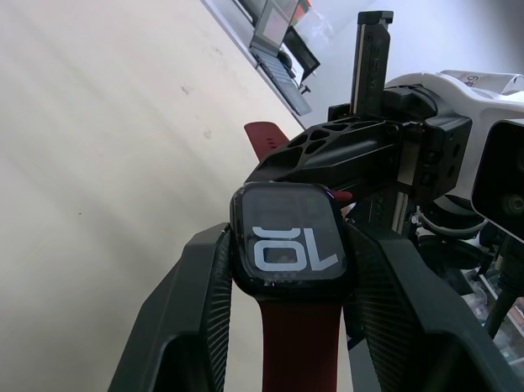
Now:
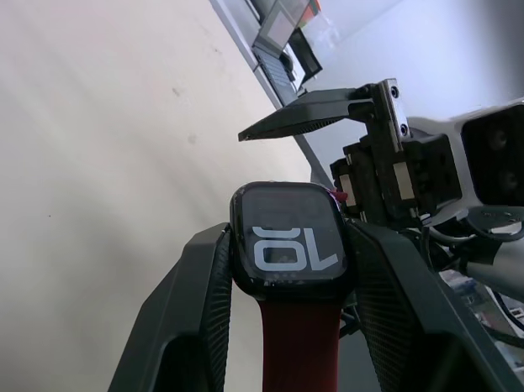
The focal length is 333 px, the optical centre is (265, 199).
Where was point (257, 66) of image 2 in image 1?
[257, 65]
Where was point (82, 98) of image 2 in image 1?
[95, 99]
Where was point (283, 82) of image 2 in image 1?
[285, 79]
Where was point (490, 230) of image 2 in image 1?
out of view
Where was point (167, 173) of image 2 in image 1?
[187, 167]
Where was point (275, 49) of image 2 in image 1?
[272, 47]
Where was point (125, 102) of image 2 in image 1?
[137, 101]
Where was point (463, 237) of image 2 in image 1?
hidden
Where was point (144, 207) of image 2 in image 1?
[169, 201]
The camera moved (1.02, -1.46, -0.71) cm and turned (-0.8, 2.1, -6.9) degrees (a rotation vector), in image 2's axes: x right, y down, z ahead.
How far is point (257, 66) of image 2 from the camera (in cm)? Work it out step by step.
Match in image 1: (257, 65)
Lens distortion: small
With the camera's turn undone = (257, 65) rotated by (0.8, -2.1, 6.9) degrees = (261, 59)
Parallax in y = 59 - 66 = -7 px, too small to triangulate
Depth: about 88.5 cm
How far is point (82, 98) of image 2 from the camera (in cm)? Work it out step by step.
Match in image 1: (95, 99)
Lens distortion: small
With the camera's turn undone = (95, 99) rotated by (0.8, -2.1, 6.9) degrees = (92, 71)
Parallax in y = 71 - 98 = -27 px
Pixels from centre = 71 - 199 = -128 px
Depth = (focal length * move down - pixels from centre * move ahead) / parallax = (333 * (-1.46) - (-128) * (-0.71)) / (-27) = (-486.18 - 90.88) / (-27) = -577.06 / (-27) = 21.4 cm
